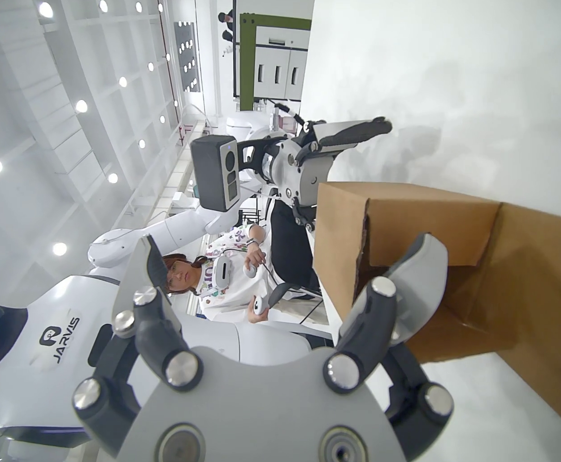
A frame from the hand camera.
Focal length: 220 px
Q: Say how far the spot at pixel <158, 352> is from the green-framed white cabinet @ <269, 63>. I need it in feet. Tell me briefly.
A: Looks like 5.8 ft.
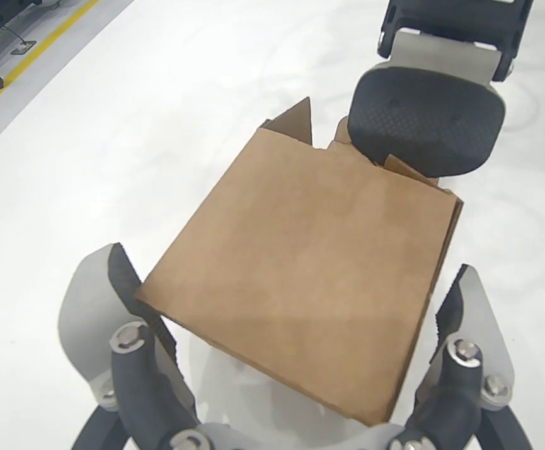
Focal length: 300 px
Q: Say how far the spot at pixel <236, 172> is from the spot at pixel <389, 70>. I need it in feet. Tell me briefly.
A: Looks like 0.2 ft.
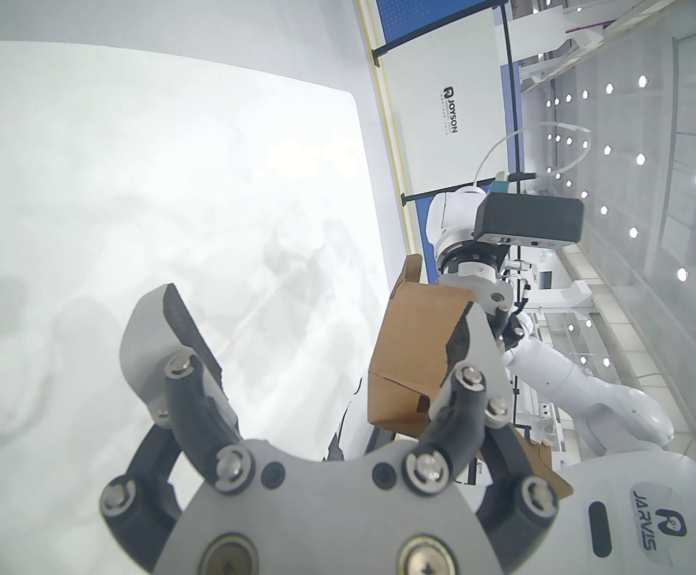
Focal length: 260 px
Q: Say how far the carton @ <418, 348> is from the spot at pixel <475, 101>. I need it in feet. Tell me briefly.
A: Looks like 9.6 ft.
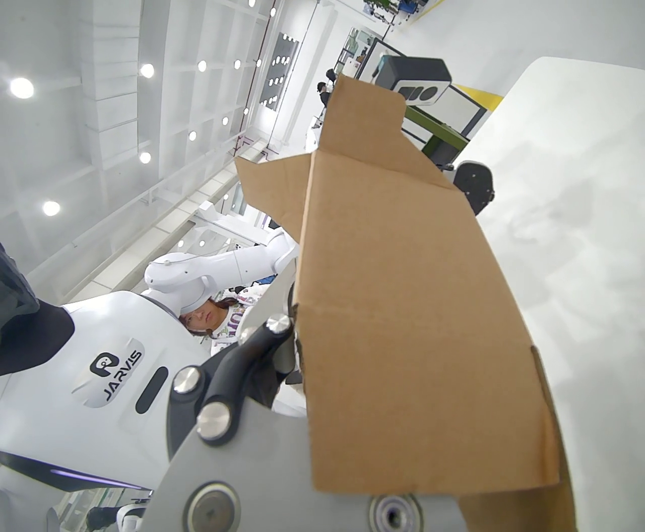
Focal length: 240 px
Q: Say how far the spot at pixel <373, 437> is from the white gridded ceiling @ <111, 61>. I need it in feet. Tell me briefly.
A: Looks like 18.2 ft.
